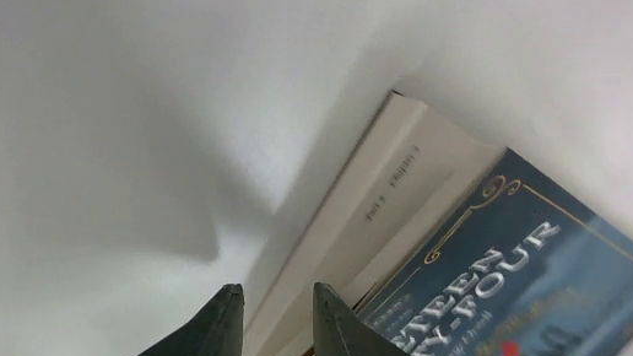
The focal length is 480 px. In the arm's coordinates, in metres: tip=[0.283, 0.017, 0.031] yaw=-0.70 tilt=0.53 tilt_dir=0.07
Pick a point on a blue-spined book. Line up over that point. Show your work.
Blue-spined book: at (521, 295)
Spot straight below the gripper: (253, 262)
Gap right in the picture ≈ 0.104 m
Gap up in the picture ≈ -0.025 m
Picture right, in the arm's axes = (cos(yaw), sin(yaw)) = (cos(-0.70), sin(-0.70)) = (0.765, -0.644)
Picture up, in the arm's axes = (-sin(yaw), cos(yaw)) = (0.644, 0.765)
Move = gap right × picture right + gap up × picture up = 0.104 × (0.765, -0.644) + (-0.025) × (0.644, 0.765) = (0.063, -0.086) m
Target = tip + move = (0.283, 0.017) + (0.063, -0.086) = (0.346, -0.069) m
Distance to move = √(0.063² + (-0.086)²) = 0.107 m
Lined up before moving (within 0.02 m)? 0.107 ≥ 0.02, so no
